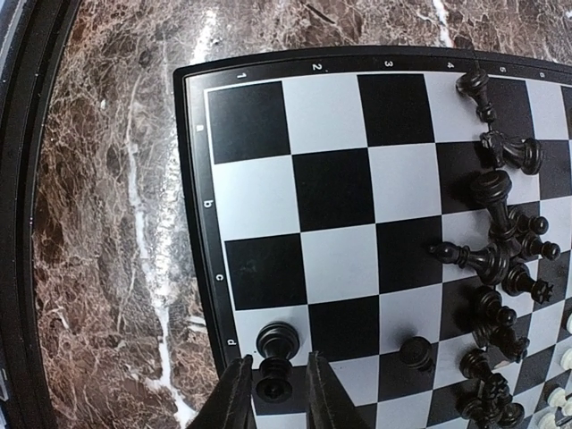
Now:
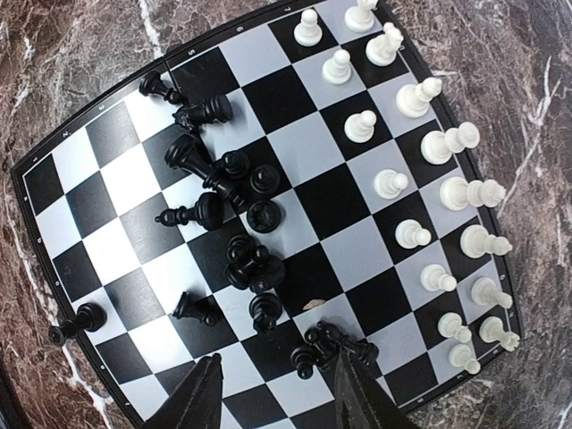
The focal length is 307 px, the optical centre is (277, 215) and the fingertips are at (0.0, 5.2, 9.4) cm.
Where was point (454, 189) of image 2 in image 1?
out of view
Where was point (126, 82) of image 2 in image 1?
[430, 55]
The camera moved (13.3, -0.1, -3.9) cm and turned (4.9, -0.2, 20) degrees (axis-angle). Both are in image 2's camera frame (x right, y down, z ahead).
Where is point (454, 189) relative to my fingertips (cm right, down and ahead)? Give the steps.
Same point in image 1: out of view, so can't triangulate
Depth: about 14.9 cm
Right of the camera: about 9.7 cm
Down from the camera: about -1.4 cm
From the fingertips = (right, down, depth) - fingertips = (9.7, -1.4, 14.9) - (0.0, 5.2, 9.4) = (9.7, -6.6, 5.5) cm
Would the fingertips close on that exact spot? no
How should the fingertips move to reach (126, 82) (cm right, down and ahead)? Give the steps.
Same point in image 1: (430, 55)
Lens distortion: too large to triangulate
Depth: about 15.9 cm
Right of the camera: about -9.2 cm
Down from the camera: about -8.0 cm
From the fingertips = (right, down, depth) - fingertips = (-9.2, -8.0, 15.9) - (0.0, 5.2, 9.4) = (-9.2, -13.2, 6.5) cm
Would the fingertips close on that exact spot? no
